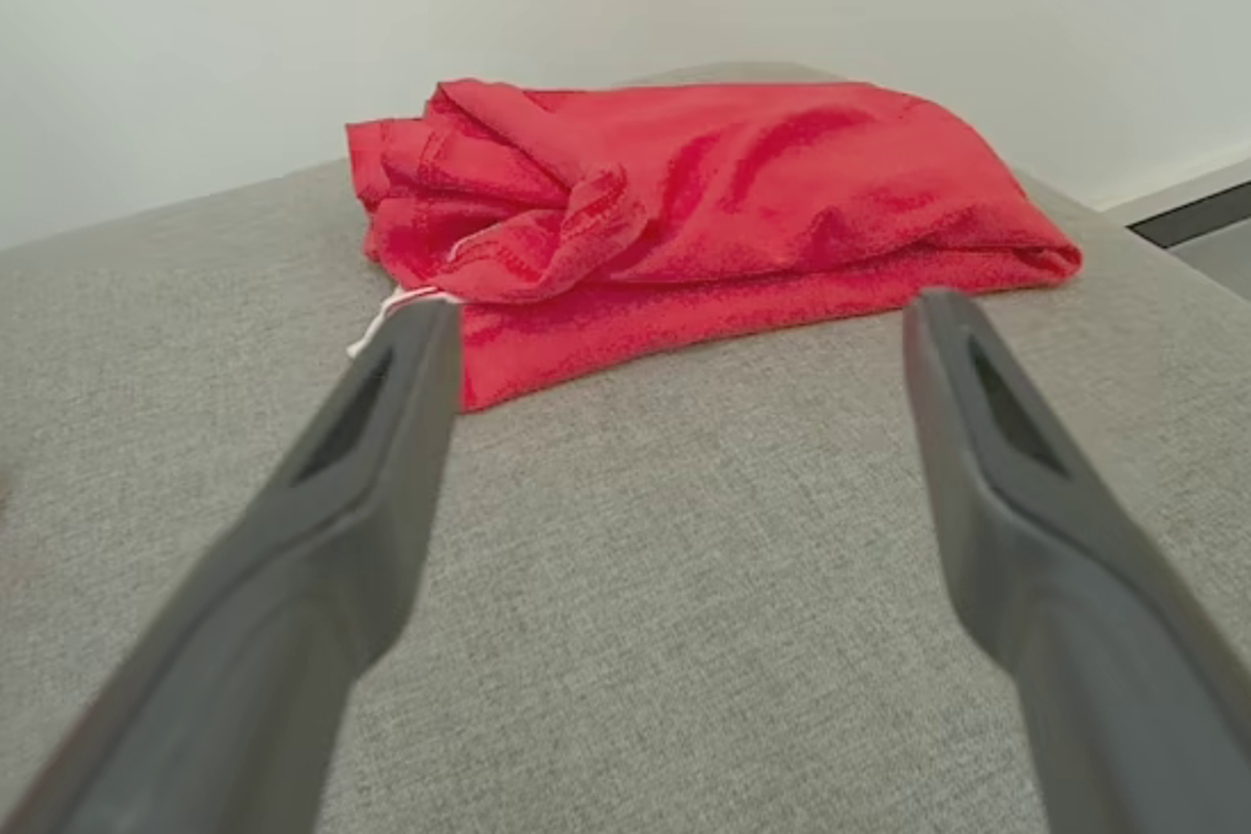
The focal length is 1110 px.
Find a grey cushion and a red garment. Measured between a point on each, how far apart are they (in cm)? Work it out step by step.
Grey cushion: pixel (684, 821), depth ≈ 20.0 cm
Red garment: pixel (634, 222), depth ≈ 30.4 cm
Gap in the image plane ≈ 11.7 cm
Depth gap = 30.4 - 20.0 = 10.4 cm
Total distance = √(gap in the image plane² + depth gap²) = √(11.7² + 10.4²) = 15.7 cm
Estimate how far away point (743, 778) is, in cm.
20.7
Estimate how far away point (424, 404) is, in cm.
9.7
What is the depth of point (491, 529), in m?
0.261
